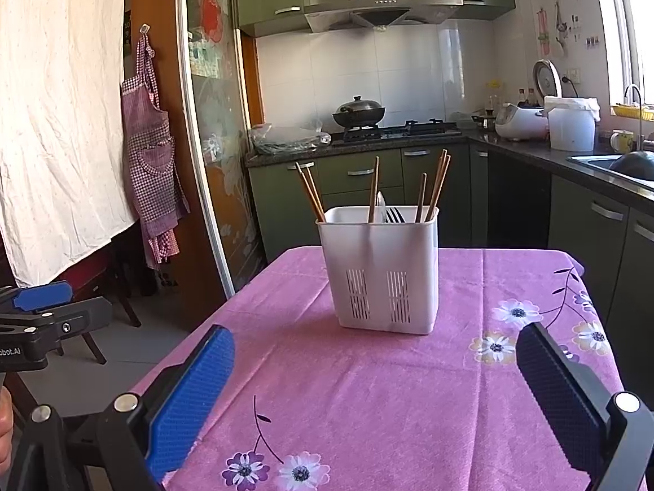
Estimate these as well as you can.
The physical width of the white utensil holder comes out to 13.9 cm.
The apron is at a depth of 123.5 cm.
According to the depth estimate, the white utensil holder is 41.4 cm from the camera.
